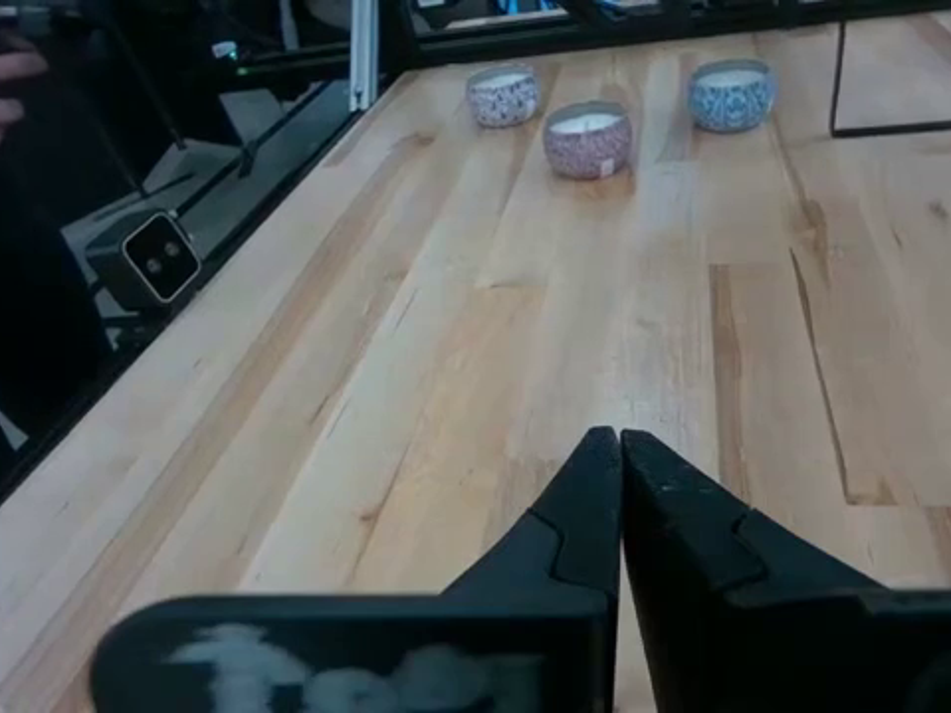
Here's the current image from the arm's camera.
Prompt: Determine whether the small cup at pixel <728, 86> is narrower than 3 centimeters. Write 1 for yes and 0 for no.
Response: 0

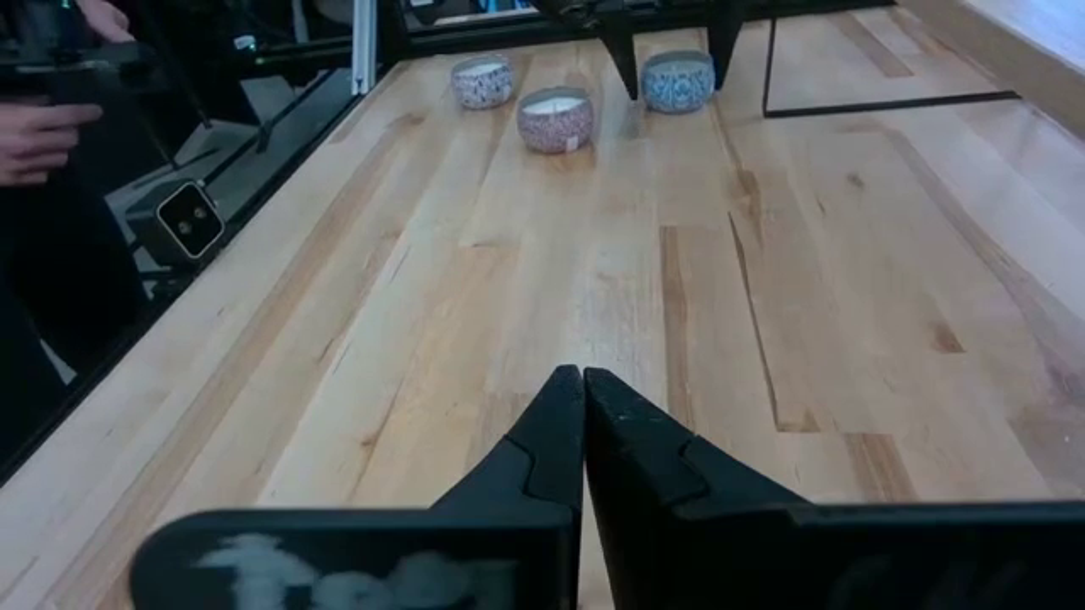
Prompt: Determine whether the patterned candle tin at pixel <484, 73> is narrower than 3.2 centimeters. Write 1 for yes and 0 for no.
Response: 0

